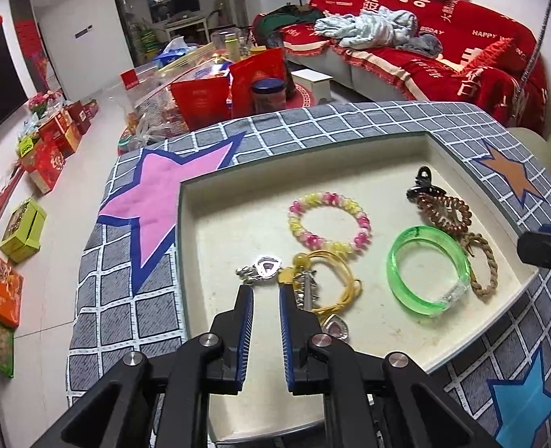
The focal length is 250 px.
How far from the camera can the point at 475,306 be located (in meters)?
0.149

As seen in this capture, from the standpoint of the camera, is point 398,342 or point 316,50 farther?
point 316,50

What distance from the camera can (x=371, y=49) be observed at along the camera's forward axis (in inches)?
43.34

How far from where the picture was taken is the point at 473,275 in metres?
0.160

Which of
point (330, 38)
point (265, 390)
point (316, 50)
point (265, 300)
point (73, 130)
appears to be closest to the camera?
point (265, 390)

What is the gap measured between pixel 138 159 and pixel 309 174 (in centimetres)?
25.2

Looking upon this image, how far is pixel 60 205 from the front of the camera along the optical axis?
1.209 meters

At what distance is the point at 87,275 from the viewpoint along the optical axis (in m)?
0.200

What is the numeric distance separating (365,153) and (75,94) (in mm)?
4980

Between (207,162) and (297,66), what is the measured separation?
2199 mm

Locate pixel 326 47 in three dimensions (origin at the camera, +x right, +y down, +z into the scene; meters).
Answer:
(0.358, -1.201, 1.352)

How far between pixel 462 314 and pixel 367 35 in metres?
1.553

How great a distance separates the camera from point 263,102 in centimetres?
63.0

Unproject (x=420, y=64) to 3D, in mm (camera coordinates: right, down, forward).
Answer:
(722, -788, 884)

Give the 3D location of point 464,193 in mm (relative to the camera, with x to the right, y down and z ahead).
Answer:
(214, -35, 219)

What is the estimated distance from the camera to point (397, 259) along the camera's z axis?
18.5 cm

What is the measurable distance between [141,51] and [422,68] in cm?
521.6

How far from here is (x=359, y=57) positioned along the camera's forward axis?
3.774 ft

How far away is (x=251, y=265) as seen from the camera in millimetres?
190

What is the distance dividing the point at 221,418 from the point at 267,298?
0.306 feet

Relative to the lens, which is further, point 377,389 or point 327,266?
point 327,266

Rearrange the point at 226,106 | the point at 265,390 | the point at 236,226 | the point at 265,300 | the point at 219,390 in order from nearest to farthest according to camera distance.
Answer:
the point at 219,390, the point at 265,390, the point at 265,300, the point at 236,226, the point at 226,106

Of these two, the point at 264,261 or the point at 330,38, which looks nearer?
the point at 264,261
